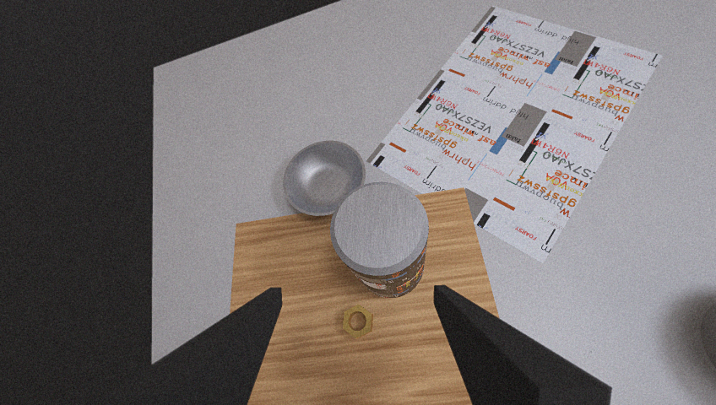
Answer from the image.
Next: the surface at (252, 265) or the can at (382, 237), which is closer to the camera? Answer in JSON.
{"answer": "can at (382, 237)"}
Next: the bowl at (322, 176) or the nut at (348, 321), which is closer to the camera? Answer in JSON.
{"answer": "nut"}
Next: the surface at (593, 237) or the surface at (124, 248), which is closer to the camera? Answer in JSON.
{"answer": "surface at (593, 237)"}
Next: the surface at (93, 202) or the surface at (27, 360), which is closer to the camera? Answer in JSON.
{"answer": "surface at (27, 360)"}
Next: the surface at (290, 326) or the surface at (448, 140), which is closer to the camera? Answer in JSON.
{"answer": "surface at (290, 326)"}
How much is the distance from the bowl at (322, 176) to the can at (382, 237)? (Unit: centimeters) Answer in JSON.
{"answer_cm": 18.2}
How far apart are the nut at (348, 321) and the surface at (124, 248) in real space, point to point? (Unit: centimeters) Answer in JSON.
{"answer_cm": 143.7}
